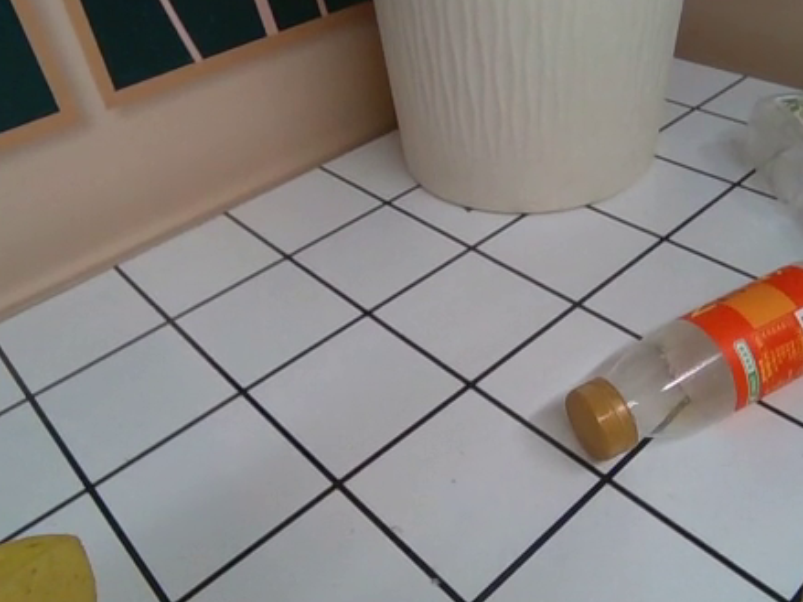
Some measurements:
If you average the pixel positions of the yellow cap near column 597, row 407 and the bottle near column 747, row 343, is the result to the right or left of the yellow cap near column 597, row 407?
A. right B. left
A
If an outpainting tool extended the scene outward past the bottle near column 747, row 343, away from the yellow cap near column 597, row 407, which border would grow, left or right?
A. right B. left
A
